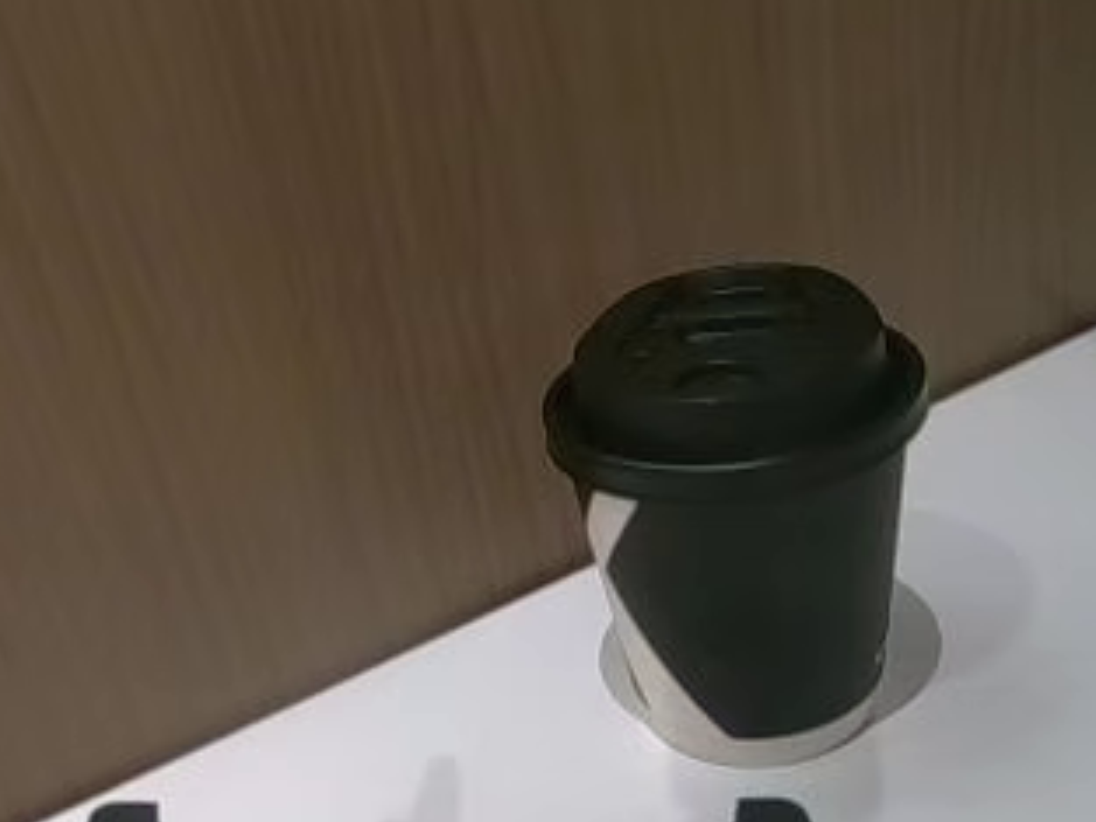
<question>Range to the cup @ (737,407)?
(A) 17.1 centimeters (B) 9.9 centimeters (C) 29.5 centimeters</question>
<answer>C</answer>
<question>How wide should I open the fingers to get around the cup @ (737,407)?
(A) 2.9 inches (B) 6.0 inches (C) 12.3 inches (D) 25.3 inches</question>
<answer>A</answer>
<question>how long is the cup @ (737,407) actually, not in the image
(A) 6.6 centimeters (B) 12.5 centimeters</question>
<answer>B</answer>
